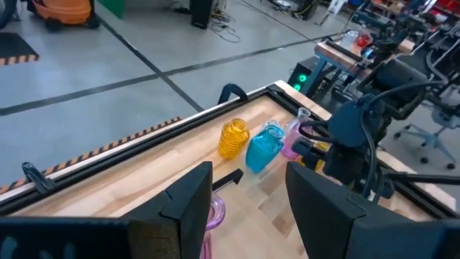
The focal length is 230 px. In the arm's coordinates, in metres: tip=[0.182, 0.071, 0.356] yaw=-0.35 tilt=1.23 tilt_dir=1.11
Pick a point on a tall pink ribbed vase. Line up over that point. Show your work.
Tall pink ribbed vase: at (216, 216)
Where the gripper would land: below the picture
Offset right in the picture ~ 0.004 m
Offset up in the picture ~ 0.026 m
Picture right, in the arm's axes = (cos(yaw), sin(yaw)) = (cos(-0.35), sin(-0.35)) = (0.939, -0.343)
Picture up, in the arm's axes = (-sin(yaw), cos(yaw)) = (0.343, 0.939)
Move = offset right * picture right + offset up * picture up = 0.004 * (0.939, -0.343) + 0.026 * (0.343, 0.939) = (0.013, 0.023) m
Goal = tip + move = (0.182, 0.071) + (0.013, 0.023) = (0.195, 0.094) m
Distance to move = sqrt(0.013**2 + 0.023**2) = 0.026 m
Lined up before moving (within 0.02 m)? 0.026 >= 0.02, so no
